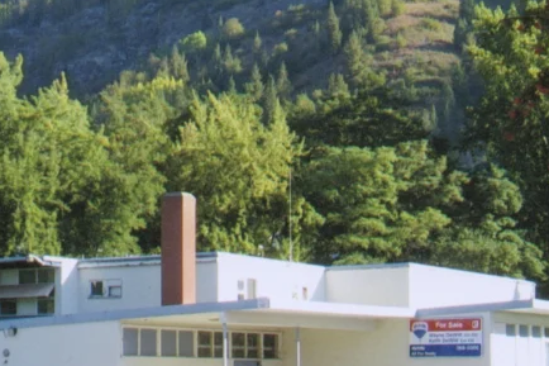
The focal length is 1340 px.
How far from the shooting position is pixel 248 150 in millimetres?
62628

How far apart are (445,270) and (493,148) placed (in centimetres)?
2544

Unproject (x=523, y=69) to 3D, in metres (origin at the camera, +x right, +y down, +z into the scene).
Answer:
(12.17, -5.58, 65.28)

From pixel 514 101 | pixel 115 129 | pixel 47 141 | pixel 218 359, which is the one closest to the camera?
pixel 514 101

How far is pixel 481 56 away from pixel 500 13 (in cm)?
284

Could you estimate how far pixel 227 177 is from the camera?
62.6 metres

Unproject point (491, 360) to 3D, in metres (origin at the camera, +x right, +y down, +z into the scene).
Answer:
(5.91, 4.82, 36.23)

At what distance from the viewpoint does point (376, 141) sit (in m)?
69.3

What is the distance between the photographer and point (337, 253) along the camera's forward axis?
210ft

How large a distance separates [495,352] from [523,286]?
51.7ft

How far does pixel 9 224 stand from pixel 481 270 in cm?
2096

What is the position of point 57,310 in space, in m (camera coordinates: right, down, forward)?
(-7.15, 4.21, 44.17)

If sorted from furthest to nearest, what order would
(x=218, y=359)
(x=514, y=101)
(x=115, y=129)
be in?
(x=115, y=129) → (x=218, y=359) → (x=514, y=101)

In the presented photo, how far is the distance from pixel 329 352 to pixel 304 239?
2397 centimetres

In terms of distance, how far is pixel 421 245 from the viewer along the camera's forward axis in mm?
64455

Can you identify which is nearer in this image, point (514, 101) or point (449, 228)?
point (514, 101)

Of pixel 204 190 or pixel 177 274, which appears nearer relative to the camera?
pixel 177 274

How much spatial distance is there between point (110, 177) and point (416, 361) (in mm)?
24003

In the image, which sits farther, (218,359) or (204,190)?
(204,190)

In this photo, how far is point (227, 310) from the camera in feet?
104

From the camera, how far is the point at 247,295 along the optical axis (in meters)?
42.2

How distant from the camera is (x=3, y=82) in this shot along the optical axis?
60868 mm

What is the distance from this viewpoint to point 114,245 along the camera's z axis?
190 feet
